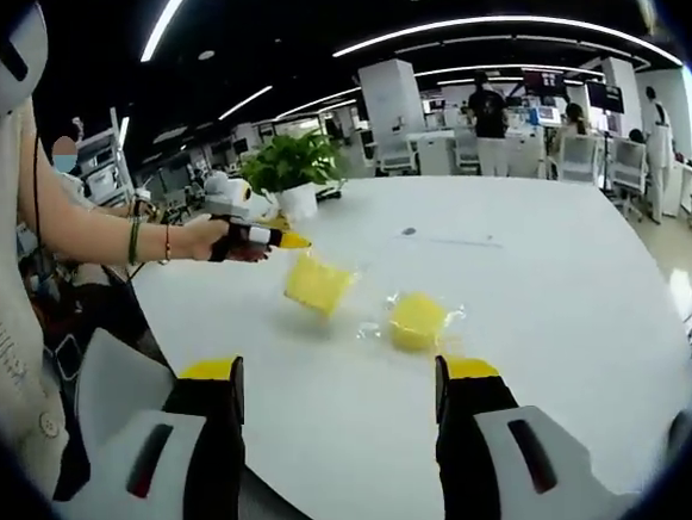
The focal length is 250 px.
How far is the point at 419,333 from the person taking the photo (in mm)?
305

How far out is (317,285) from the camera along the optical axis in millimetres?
392

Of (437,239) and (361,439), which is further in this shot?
(437,239)

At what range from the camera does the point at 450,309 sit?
1.215 ft

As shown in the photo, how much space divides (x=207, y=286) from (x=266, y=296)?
234mm

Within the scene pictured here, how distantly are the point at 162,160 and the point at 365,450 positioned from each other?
643.3cm

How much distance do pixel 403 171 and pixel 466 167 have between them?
88.1 cm

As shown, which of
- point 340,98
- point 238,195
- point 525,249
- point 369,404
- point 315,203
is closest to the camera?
point 369,404

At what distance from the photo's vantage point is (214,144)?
5.030 m

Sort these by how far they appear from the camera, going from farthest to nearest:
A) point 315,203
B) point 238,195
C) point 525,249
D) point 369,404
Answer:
point 315,203, point 525,249, point 238,195, point 369,404

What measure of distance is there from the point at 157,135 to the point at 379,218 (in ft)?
20.336

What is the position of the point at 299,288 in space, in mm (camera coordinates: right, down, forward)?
(-73, 45, 393)

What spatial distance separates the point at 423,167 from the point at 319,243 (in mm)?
2818

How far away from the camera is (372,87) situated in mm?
4712

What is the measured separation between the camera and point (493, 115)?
1993 mm

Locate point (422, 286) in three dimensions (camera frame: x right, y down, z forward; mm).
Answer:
(137, 49, 438)

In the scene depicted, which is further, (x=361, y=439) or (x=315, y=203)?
(x=315, y=203)

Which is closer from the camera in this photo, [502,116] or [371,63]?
[502,116]

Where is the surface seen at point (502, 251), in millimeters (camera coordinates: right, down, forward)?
(334, -15, 463)

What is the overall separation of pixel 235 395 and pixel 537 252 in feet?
1.862

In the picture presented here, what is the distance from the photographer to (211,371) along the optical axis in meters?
0.086

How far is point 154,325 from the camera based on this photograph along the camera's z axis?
500 mm

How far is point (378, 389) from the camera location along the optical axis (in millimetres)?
283
